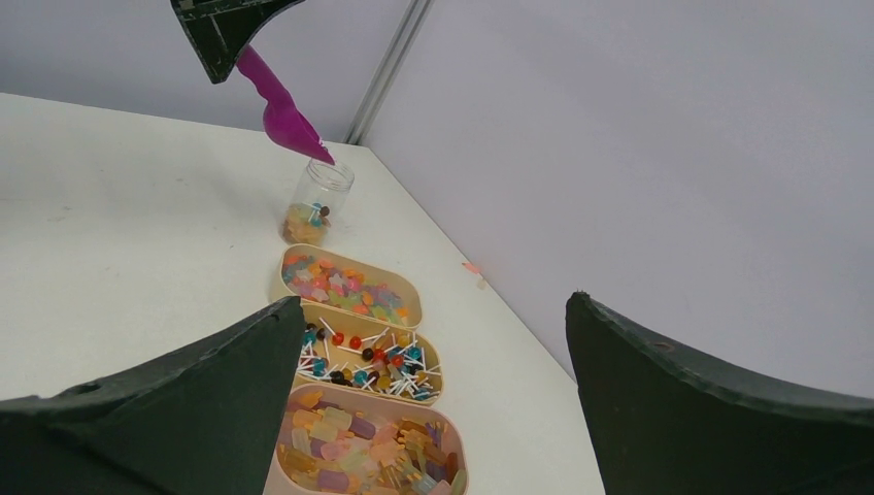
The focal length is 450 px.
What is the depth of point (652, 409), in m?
0.091
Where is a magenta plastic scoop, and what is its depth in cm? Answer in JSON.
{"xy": [290, 129], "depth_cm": 48.1}
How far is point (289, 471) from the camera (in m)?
0.361
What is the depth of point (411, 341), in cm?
54.1
